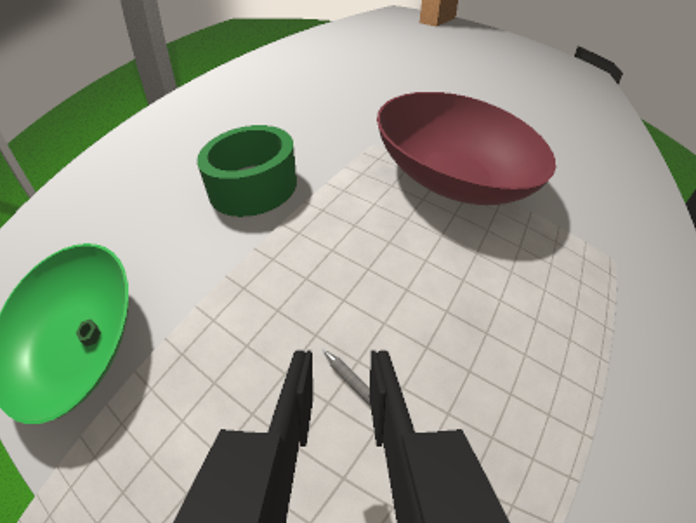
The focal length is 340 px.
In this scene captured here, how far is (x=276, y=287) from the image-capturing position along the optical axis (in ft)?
0.877

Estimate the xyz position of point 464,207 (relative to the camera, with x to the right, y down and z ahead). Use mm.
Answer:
(120, -57, 335)

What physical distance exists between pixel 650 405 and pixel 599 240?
196 mm

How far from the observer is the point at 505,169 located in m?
0.368

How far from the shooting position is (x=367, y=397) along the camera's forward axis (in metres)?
0.206

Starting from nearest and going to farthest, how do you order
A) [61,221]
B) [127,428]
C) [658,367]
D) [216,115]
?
1. [127,428]
2. [658,367]
3. [61,221]
4. [216,115]

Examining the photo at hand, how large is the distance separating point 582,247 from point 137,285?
44.9 centimetres

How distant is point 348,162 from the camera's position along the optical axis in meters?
0.380

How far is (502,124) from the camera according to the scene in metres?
0.378

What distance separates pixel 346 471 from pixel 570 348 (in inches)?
8.04

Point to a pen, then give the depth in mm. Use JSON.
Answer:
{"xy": [348, 376], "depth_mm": 215}

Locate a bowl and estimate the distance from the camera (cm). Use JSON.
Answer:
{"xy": [45, 334], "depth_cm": 22.1}

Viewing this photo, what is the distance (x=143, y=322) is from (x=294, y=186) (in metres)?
0.197

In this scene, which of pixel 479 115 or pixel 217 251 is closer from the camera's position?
pixel 217 251

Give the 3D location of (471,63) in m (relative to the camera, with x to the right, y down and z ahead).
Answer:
(0.292, -0.473, 0.678)

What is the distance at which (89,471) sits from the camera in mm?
160

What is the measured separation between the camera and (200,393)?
0.209 m

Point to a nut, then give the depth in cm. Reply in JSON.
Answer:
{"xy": [85, 329], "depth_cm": 22.4}

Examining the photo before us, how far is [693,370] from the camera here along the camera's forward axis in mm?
214

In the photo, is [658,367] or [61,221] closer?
[658,367]
